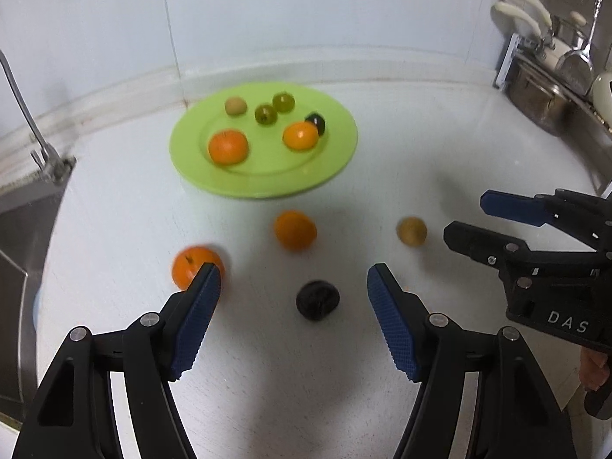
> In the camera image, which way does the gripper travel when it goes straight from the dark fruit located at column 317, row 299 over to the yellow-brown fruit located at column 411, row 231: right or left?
Right
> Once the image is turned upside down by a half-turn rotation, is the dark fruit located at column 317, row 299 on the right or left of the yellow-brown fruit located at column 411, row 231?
Right
